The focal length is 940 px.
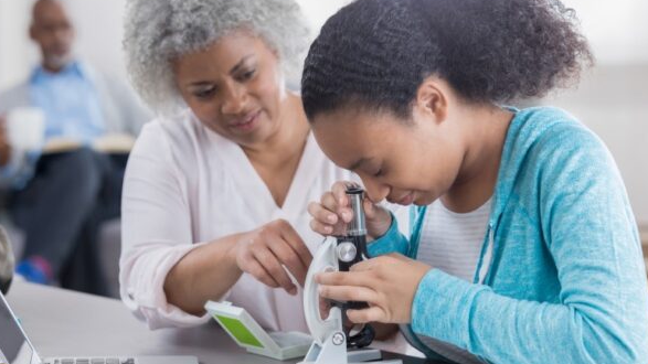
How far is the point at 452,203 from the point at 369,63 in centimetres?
28

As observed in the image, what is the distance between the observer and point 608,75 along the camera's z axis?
4156 mm

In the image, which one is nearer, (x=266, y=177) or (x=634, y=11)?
(x=266, y=177)

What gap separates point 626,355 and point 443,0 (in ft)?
1.54

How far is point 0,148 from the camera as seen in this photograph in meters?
4.49

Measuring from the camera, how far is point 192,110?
1.68 metres

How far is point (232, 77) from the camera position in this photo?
158 cm

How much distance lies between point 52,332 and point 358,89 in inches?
29.7

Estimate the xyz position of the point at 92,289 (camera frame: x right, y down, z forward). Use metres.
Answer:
(-1.03, 0.48, 4.16)

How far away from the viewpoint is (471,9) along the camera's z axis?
115 centimetres

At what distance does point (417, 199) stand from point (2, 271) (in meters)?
0.91

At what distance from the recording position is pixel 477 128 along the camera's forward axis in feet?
3.87

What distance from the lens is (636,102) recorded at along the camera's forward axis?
4.16m

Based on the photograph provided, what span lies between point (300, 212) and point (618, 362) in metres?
0.79

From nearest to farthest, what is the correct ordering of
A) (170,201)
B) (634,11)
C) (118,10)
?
(170,201), (634,11), (118,10)

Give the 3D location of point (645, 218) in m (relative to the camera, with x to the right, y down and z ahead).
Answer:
(1.45, 0.17, 4.24)

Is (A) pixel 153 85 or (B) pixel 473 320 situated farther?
(A) pixel 153 85

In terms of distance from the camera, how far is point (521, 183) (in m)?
1.15

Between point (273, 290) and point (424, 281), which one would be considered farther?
point (273, 290)

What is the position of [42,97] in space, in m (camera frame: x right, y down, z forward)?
(-1.42, -0.42, 4.72)

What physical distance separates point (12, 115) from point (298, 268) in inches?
128

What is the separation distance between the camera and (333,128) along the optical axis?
1.13 m

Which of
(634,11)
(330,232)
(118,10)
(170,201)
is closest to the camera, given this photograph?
(330,232)
